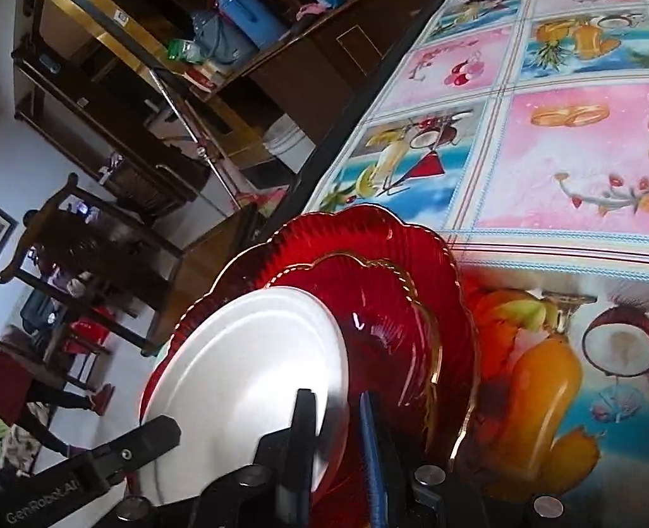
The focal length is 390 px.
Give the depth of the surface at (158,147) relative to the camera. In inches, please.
134.2 inches

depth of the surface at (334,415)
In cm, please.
10.9 centimetres

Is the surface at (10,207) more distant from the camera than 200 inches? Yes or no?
no

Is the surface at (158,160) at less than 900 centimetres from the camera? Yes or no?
yes

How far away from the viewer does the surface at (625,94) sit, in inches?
6.4 inches

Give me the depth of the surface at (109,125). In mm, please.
3070 millimetres

